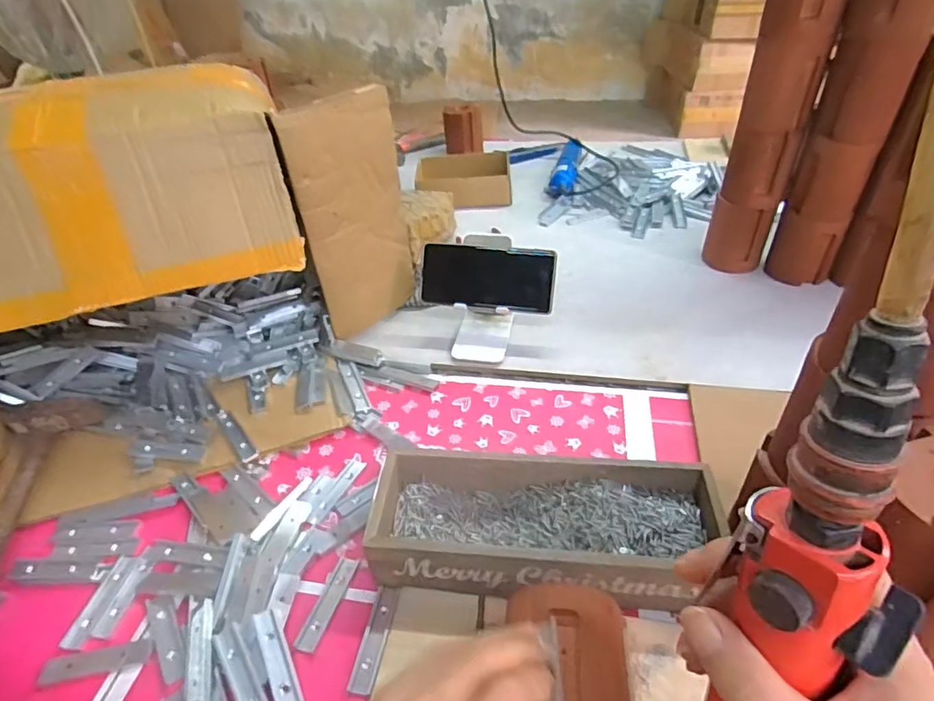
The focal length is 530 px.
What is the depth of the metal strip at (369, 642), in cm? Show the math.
Edges: (389, 587), (358, 696)
Actual span across the line of sight ≈ 8.7 cm
Apparent span = sqrt((389 - 358)^2 + (696 - 587)^2) = 113 px
Depth = focal length * actual span / apparent span = 530 * 8.7 / 113 = 40.8 cm
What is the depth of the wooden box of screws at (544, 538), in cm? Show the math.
Edges: (371, 512), (725, 534)
Actual span across the line of sight ≈ 29.6 cm
Apparent span = sqrt((725 - 371)^2 + (534 - 512)^2) = 355 px
Depth = focal length * actual span / apparent span = 530 * 29.6 / 355 = 44.2 cm
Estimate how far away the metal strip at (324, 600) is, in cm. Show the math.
Edges: (351, 559), (301, 652)
Actual span across the line of sight ≈ 8.7 cm
Apparent span = sqrt((351 - 301)^2 + (652 - 559)^2) = 106 px
Depth = focal length * actual span / apparent span = 530 * 8.7 / 106 = 43.5 cm
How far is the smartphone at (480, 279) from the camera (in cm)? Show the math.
Edges: (421, 270), (554, 283)
Actual span across the line of sight ≈ 16.3 cm
Apparent span = sqrt((554 - 421)^2 + (283 - 270)^2) = 134 px
Depth = focal length * actual span / apparent span = 530 * 16.3 / 134 = 64.5 cm
